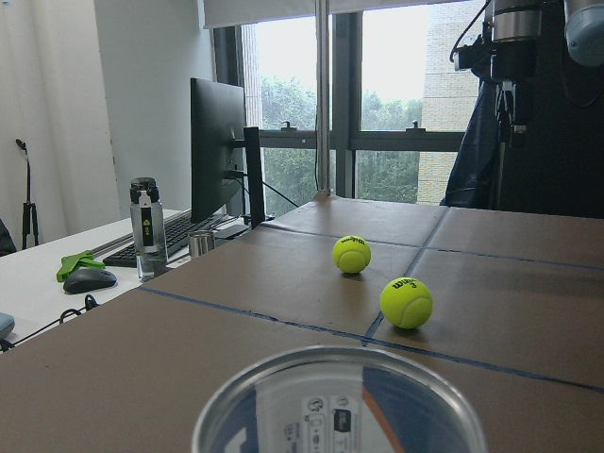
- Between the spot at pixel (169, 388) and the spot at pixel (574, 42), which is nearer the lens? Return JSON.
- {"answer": "spot at pixel (169, 388)"}
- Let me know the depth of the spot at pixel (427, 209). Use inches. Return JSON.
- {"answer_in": 48.9}
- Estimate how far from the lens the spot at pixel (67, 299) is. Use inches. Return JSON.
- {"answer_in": 37.2}
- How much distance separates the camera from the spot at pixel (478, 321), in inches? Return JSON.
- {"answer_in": 23.9}
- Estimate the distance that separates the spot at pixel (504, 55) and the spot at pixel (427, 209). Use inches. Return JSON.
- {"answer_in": 23.4}
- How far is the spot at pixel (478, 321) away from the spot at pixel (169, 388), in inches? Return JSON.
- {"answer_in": 16.3}
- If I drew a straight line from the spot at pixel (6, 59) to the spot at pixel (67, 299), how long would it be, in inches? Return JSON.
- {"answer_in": 82.5}
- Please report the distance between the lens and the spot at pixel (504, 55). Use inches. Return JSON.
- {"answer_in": 27.3}
